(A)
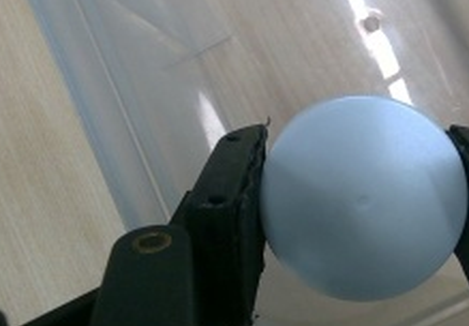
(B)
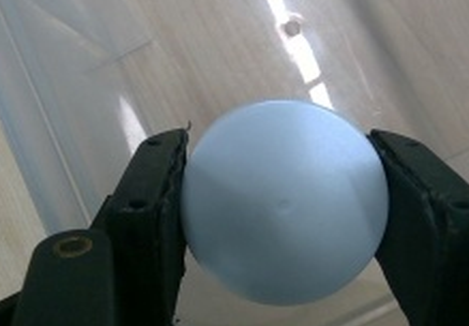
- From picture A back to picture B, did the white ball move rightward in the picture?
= no
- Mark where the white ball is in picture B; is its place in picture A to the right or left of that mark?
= right
